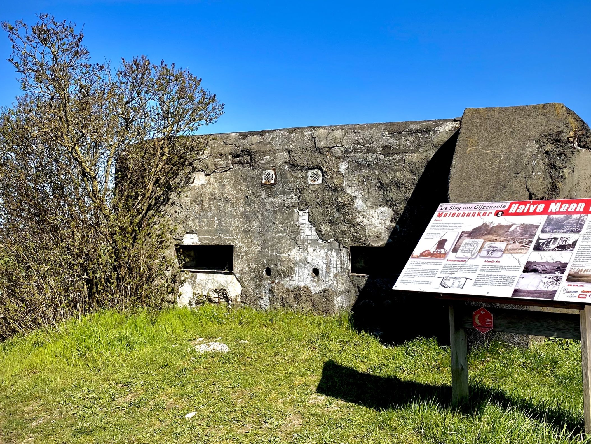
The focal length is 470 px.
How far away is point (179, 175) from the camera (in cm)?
669

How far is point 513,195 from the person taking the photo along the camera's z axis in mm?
4451

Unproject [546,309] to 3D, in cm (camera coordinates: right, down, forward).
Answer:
(225, 78, 425)

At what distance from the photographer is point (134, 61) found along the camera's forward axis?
6.42m

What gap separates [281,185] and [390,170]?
1432mm

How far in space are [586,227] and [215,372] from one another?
10.9 feet

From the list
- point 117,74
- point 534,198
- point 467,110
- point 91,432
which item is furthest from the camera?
point 117,74

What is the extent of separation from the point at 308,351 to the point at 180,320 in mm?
1962

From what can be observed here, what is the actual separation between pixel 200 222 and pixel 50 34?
2.99 meters

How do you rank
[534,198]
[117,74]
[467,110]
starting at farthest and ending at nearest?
[117,74] > [467,110] > [534,198]

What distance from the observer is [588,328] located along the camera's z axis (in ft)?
9.04

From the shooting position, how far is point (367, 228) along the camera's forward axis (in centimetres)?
569

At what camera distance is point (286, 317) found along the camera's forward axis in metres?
5.92

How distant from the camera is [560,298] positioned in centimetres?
261

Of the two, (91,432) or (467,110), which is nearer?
(91,432)

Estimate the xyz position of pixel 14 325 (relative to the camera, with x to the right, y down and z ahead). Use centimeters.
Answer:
(-335, 123, 565)

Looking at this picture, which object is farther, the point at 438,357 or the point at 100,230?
the point at 100,230

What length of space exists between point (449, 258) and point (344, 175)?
279 centimetres

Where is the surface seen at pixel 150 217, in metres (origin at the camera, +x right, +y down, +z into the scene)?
(-2.02, -0.07, 6.61)

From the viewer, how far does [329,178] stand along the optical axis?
19.5ft

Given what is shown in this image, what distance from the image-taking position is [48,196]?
5898 mm

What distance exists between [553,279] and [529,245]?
0.32m

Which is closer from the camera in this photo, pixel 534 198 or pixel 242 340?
pixel 534 198
